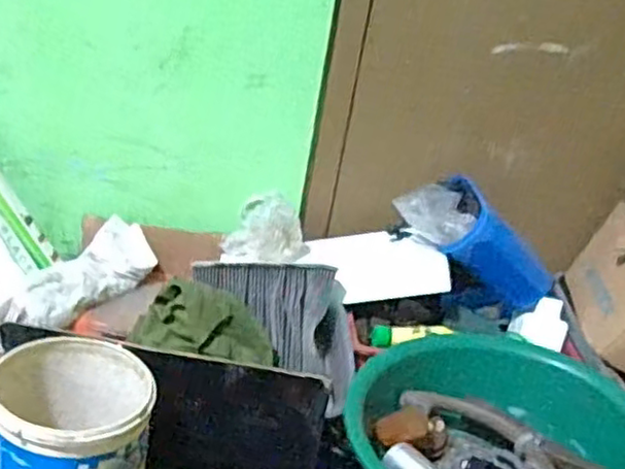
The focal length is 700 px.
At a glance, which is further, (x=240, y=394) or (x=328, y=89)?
(x=328, y=89)

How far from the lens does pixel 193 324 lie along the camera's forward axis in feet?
2.972

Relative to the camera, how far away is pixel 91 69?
1056 mm

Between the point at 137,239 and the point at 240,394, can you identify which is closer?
the point at 240,394

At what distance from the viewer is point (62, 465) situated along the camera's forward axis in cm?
67.0

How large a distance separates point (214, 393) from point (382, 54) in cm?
55.3

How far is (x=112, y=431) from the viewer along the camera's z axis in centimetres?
66.8

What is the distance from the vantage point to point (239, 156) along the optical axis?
112.8 centimetres

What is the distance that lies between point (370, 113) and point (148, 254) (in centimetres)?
40.5

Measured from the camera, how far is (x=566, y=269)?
1212mm

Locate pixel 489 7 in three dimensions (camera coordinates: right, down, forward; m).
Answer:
(0.241, -0.307, 1.081)

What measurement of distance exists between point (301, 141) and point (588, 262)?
0.479 metres

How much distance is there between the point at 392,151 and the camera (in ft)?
3.776

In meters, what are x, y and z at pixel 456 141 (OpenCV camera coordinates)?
(0.217, -0.134, 1.154)

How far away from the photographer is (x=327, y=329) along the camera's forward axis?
1013mm

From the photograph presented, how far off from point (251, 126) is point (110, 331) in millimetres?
382

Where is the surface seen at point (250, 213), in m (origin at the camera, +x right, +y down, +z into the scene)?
(-0.101, -0.027, 1.113)

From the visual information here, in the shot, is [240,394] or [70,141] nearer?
[240,394]

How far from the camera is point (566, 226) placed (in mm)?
1214

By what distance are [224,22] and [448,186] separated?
39.9cm

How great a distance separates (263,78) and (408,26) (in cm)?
21.7
